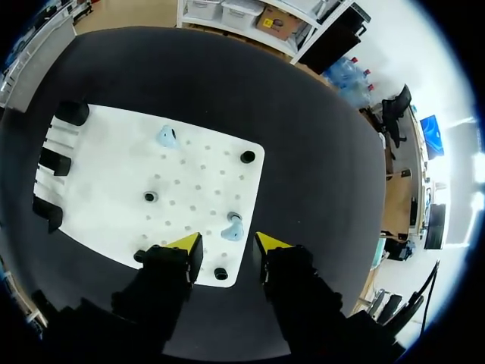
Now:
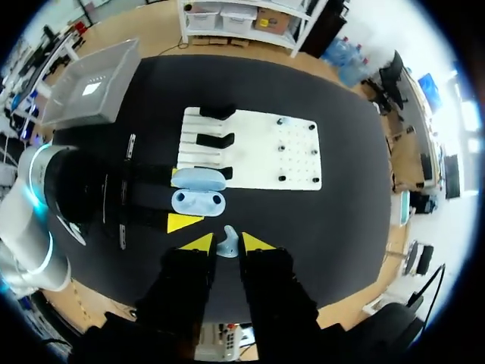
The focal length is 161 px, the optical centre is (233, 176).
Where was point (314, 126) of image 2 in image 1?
[253, 154]
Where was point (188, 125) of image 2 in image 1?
[52, 129]
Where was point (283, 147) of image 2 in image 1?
[154, 195]
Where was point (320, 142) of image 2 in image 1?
[261, 192]
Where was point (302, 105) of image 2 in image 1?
[247, 106]
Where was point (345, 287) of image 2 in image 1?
out of view
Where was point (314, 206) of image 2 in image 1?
[212, 306]
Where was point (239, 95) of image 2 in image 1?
[127, 81]
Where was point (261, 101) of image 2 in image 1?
[157, 91]
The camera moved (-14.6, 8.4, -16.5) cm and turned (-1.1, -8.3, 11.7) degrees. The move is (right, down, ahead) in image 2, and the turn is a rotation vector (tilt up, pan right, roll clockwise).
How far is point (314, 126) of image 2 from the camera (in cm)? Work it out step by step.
Match in image 1: (253, 154)
Lens distortion: too large to triangulate
Depth: about 31.5 cm
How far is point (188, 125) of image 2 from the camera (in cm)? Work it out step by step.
Match in image 1: (52, 129)
Lens distortion: too large to triangulate
Depth: about 29.6 cm
